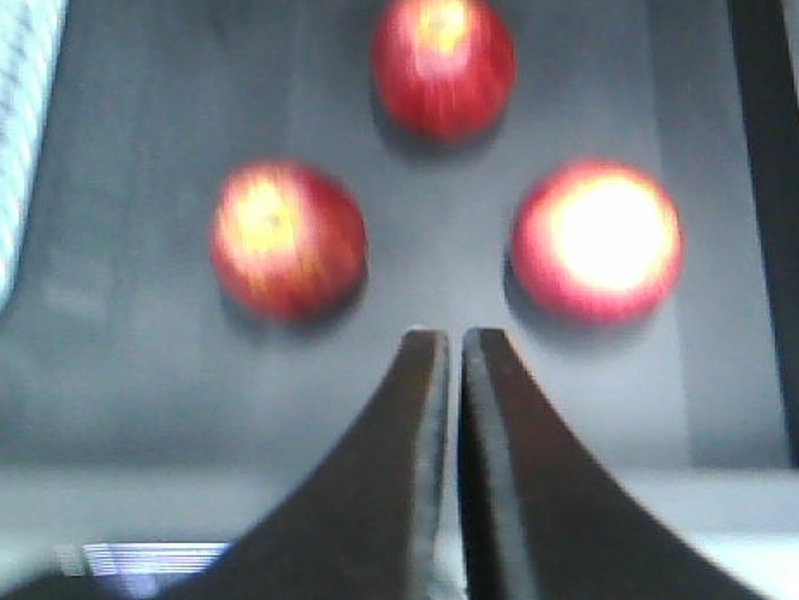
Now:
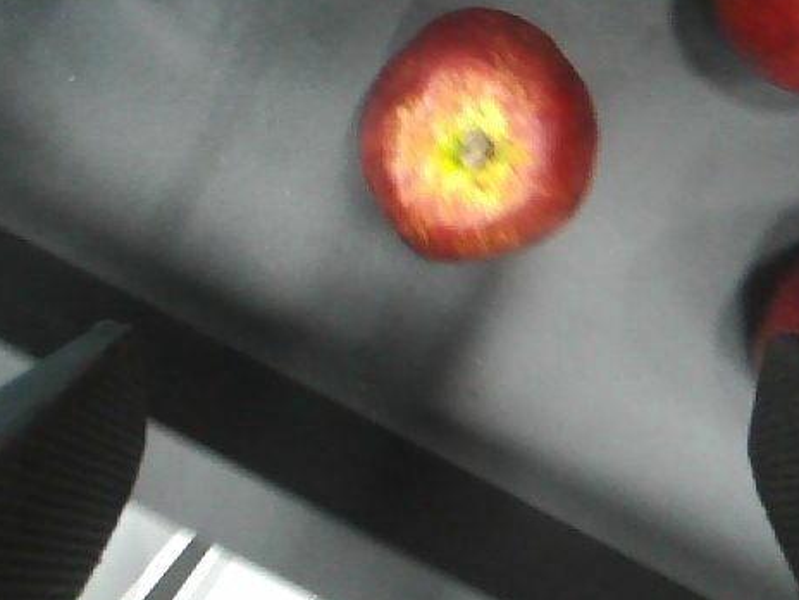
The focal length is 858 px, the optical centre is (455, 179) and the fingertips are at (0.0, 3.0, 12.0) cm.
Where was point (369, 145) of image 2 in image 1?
[212, 257]
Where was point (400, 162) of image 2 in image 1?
[230, 250]
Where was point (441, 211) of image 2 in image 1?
[264, 263]
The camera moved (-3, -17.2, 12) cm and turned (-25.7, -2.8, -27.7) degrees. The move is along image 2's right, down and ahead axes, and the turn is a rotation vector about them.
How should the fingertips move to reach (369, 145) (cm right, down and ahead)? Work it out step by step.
In image 1: (212, 257)
Lens distortion: small
Corrected for the turn = (212, 257) rotated by (25.7, 2.8, 27.7) degrees = (324, -251)
Disparity in y = -251 - 145 = -396 px
Pixels from centre = -251 - 179 = -430 px
Depth = (focal length * move down - pixels from centre * move ahead) / disparity = (858 * (-17.2) - (-430) * 12) / (-396) = (-14757.6 - (-5160)) / (-396) = -9597.6 / (-396) = 24.2 cm
Right of the camera = (x - centre x) * depth / focal length = (369 - 455) * 24.2 / 858 = -2.4 cm
Down from the camera = (y - centre y) * depth / focal length = (145 - 179) * 24.2 / 858 = -1.0 cm
Offset = (right, down, depth) - fingertips = (-2.4, -1.0, 24.2) - (0.0, 3.0, 12.0) = (-2.4, -4.0, 12.2) cm
Is that point where the fingertips would close? no
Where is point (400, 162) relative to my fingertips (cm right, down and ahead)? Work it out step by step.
In image 1: (230, 250)
Lens distortion: small
Corrected for the turn = (230, 250) rotated by (25.7, 2.8, 27.7) degrees = (344, -249)
Disparity in y = -249 - 162 = -411 px
Pixels from centre = -249 - 179 = -428 px
Depth = (focal length * move down - pixels from centre * move ahead) / disparity = (858 * (-17.2) - (-428) * 12) / (-411) = (-14757.6 - (-5136)) / (-411) = -9621.6 / (-411) = 23.4 cm
Right of the camera = (x - centre x) * depth / focal length = (400 - 455) * 23.4 / 858 = -1.5 cm
Down from the camera = (y - centre y) * depth / focal length = (162 - 179) * 23.4 / 858 = -0.5 cm
Offset = (right, down, depth) - fingertips = (-1.5, -0.5, 23.4) - (0.0, 3.0, 12.0) = (-1.5, -3.5, 11.4) cm
Is that point where the fingertips would close? no
